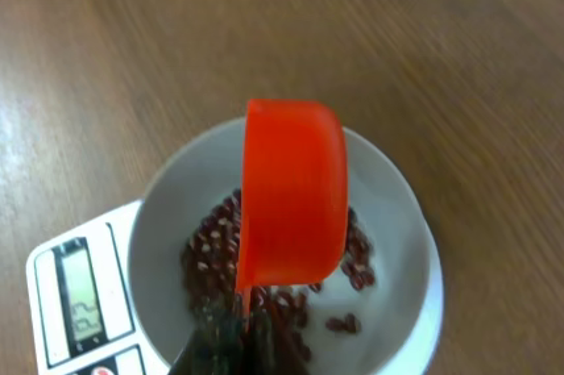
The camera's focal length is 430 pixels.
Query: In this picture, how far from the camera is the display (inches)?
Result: 9 in.
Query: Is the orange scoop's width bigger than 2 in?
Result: No.
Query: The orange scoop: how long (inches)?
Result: 2 in.
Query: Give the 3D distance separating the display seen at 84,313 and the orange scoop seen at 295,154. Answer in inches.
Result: 8 in.
